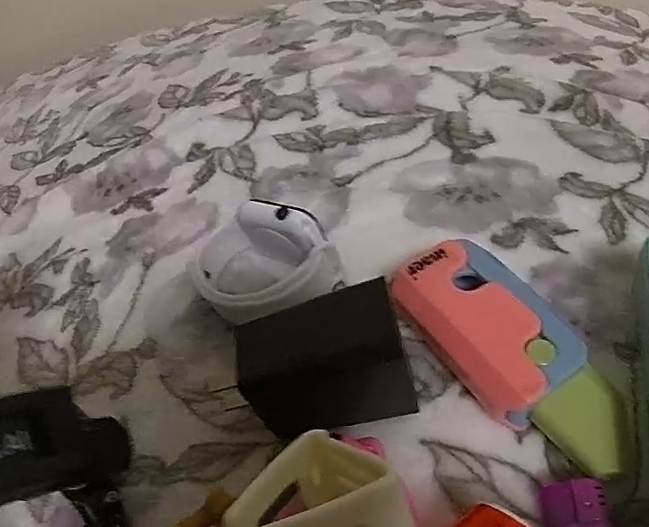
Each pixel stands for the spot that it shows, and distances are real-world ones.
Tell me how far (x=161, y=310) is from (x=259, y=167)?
98mm

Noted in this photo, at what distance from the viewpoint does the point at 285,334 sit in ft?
0.518

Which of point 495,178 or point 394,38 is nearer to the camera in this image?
point 495,178

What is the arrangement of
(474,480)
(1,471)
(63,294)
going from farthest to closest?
(63,294) > (474,480) > (1,471)

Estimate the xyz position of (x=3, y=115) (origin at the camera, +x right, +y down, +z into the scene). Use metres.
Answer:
(-0.363, -0.196, 0.527)

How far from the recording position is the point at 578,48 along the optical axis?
1.059 feet

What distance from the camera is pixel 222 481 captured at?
0.168 metres

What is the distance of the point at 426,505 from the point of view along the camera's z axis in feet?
0.482

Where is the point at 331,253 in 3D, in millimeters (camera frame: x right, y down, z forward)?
(2, -4, 209)

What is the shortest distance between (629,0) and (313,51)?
0.887ft

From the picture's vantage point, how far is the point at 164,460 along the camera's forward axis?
178 mm

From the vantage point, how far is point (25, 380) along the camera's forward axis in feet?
0.738

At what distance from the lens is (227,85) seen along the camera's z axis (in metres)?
0.376

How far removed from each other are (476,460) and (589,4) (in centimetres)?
41.0

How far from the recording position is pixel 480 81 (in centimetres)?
30.1

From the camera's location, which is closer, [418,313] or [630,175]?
[418,313]

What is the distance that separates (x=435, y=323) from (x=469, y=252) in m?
0.034

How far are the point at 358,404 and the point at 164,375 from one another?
0.286ft

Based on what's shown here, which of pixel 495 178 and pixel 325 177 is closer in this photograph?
pixel 495 178

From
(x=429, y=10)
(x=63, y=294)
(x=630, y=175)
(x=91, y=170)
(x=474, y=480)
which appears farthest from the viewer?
(x=429, y=10)

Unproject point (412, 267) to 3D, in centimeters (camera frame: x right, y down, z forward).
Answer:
(3.1, 0.1, 18.7)

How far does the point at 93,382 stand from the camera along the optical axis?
0.212 metres

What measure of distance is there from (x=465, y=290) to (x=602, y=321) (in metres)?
0.055
